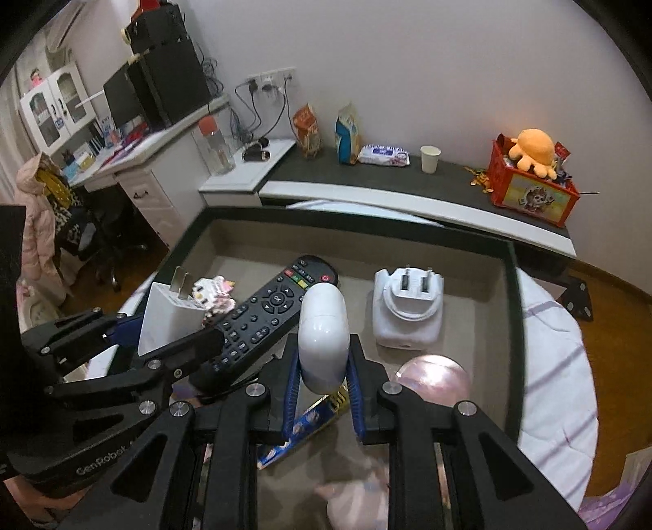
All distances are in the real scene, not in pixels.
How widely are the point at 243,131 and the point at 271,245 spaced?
1105 millimetres

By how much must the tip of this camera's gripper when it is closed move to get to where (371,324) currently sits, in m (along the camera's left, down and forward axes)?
(-0.038, -0.001, 0.065)

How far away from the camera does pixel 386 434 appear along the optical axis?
0.064 metres

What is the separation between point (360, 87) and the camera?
73.5cm

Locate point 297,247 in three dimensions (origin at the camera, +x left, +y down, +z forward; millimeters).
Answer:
(22, -30, 233)

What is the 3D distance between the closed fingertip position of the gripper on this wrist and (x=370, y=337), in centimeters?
7.0

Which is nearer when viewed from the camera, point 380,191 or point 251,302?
point 251,302

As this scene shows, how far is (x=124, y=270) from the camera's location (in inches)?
55.86

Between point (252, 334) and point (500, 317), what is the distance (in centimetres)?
18.9

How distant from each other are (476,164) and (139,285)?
6.341 feet

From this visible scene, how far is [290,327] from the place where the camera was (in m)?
0.196

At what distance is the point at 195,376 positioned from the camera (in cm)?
16.4

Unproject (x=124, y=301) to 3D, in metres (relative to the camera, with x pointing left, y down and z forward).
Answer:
(1.272, 0.138, 1.260)

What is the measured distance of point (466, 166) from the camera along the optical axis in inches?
32.48

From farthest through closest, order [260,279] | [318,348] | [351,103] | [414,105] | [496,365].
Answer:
[351,103]
[414,105]
[260,279]
[496,365]
[318,348]

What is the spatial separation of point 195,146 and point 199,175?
0.426 feet

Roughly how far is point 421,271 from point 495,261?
0.080 meters

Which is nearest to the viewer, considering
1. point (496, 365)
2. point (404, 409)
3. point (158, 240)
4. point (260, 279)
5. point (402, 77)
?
point (404, 409)

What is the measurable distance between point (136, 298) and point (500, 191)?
3.157 feet

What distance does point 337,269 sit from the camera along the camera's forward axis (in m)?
0.226

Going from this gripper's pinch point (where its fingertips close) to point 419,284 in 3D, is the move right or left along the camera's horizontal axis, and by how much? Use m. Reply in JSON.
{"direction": "right", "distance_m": 0.058}

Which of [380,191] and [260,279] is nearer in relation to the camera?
[260,279]

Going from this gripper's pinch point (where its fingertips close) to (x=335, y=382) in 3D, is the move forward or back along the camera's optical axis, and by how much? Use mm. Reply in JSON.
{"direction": "back", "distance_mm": 30}

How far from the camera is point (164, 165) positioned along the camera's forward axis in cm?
74.0

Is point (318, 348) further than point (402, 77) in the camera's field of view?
No

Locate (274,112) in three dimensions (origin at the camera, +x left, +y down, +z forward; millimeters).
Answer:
(208, -741, 922)

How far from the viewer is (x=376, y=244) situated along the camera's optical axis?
0.202 m
